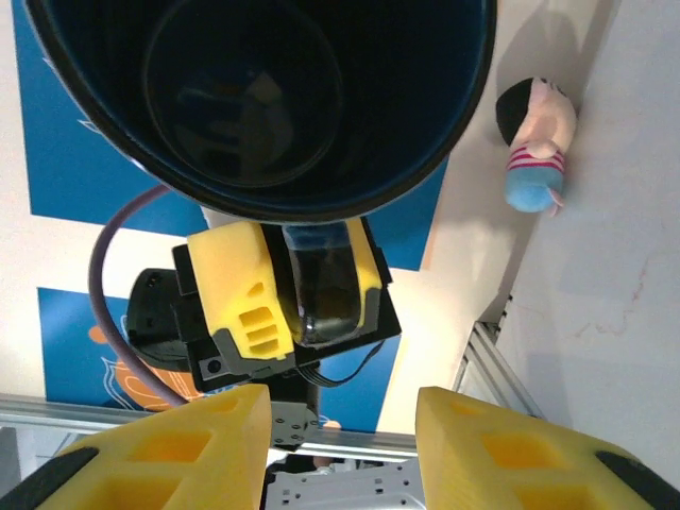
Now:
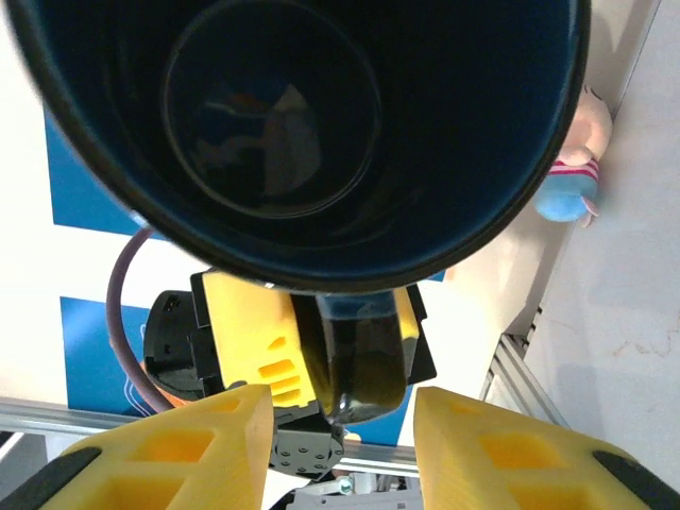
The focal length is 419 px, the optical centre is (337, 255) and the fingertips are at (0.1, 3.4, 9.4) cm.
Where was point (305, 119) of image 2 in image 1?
[277, 101]
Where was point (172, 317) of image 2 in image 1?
[154, 292]
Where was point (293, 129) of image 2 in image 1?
[266, 110]
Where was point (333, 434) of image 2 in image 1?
[308, 404]
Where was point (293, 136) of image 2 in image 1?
[266, 117]
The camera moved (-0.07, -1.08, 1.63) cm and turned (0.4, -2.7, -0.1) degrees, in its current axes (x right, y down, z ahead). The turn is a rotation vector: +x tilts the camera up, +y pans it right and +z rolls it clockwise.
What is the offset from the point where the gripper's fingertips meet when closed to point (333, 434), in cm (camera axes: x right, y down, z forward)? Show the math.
Same point in image 1: (308, 404)
Lens distortion: small
Corrected for the turn = (308, 404) rotated by (-0.4, 2.7, 0.1) degrees = (327, 407)
Parallax in y = 407 - 434 = -27 px
Pixels from centre = 407 - 255 = 152 px
Depth = (focal length * move down - pixels from centre * move ahead) / parallax = (419 * (-1.08) - 152 * 1.63) / (-27) = (-452.52 - 247.76) / (-27) = -700.28 / (-27) = 25.9 cm
Right of the camera = (x - centre x) * depth / focal length = (333 - 337) * 25.9 / 419 = -0.2 cm
Down from the camera = (y - centre y) * depth / focal length = (434 - 255) * 25.9 / 419 = 11.1 cm
Offset = (right, down, depth) - fingertips = (-0.2, 11.1, 25.9) - (0.1, 3.4, 9.4) = (-0.3, 7.7, 16.5) cm
Between the fingers? no
